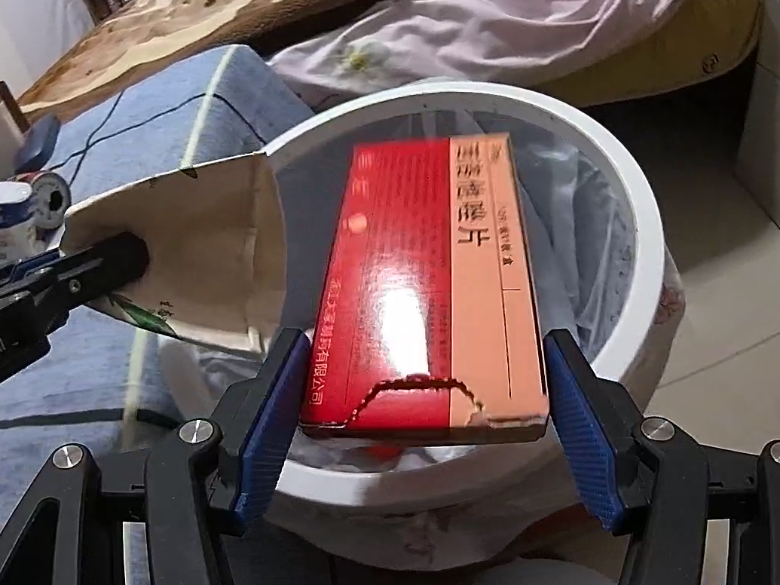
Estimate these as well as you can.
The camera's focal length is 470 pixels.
The distance from the camera to the orange-red box seen at (424,335) comes out to 11.2 cm.
To fit around the orange-red box seen at (424,335), the fingers should spread 5.6 cm.
